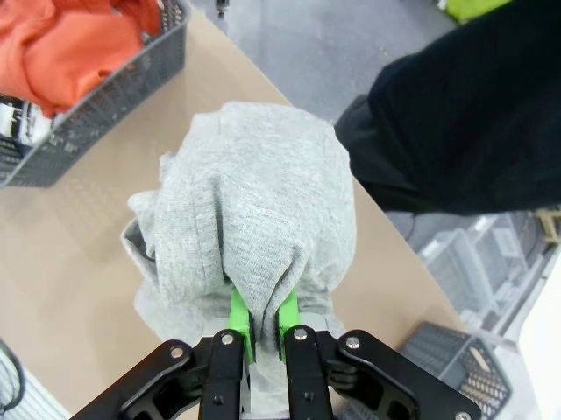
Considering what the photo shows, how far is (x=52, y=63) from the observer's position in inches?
9.52

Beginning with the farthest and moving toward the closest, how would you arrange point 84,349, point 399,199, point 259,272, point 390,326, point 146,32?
point 399,199 > point 390,326 > point 84,349 > point 146,32 > point 259,272

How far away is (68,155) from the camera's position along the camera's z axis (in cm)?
34.4

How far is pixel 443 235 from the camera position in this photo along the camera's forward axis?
4.772ft

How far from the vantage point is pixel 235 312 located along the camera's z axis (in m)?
0.121

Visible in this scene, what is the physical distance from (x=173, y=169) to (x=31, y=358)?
0.477m

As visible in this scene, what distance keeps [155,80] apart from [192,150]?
303 mm

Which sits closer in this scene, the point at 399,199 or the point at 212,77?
the point at 212,77

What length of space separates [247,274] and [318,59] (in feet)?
4.934

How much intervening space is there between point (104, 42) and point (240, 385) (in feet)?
1.190

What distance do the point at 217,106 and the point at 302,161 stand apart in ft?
1.067

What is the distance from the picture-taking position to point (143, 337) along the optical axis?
399 mm

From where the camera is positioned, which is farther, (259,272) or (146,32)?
(146,32)

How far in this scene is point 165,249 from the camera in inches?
4.74

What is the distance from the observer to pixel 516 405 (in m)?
1.101

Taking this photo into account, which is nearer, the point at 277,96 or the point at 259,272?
the point at 259,272

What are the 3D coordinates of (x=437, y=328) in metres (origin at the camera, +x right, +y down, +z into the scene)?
(0.250, 0.176, 0.445)

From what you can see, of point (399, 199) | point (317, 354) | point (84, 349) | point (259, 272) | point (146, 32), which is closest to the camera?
point (317, 354)

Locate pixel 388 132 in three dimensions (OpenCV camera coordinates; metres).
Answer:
(0.200, -0.159, 0.555)

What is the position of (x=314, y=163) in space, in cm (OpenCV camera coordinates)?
(1.5, -2.6, 14.6)

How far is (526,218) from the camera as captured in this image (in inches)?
67.54

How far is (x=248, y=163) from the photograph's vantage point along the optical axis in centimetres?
13.0

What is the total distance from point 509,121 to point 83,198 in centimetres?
57.2
